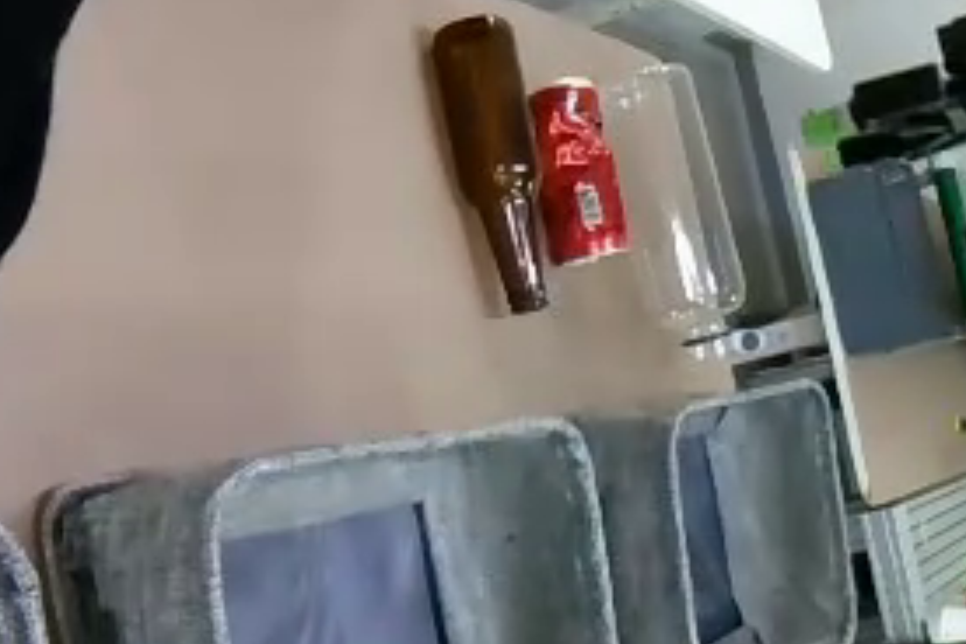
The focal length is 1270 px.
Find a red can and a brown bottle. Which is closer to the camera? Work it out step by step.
Red can: pixel (586, 225), depth ≈ 88.2 cm
Brown bottle: pixel (477, 61), depth ≈ 79.8 cm
Comparison: 79.8 < 88.2
Closer: brown bottle
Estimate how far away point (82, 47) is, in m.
0.56
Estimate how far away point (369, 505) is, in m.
0.66
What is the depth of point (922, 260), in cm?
207.7
